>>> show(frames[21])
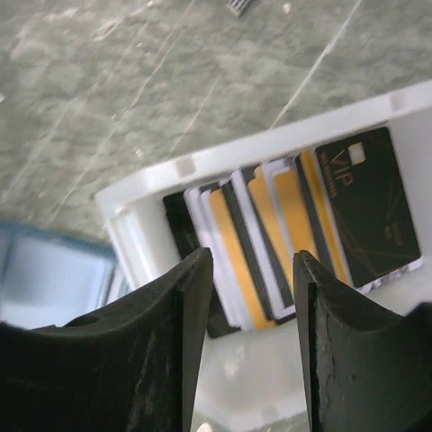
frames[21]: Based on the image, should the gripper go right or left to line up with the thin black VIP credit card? Right.
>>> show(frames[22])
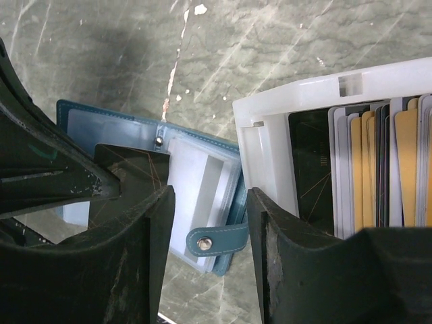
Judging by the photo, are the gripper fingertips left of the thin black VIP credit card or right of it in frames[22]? Left.
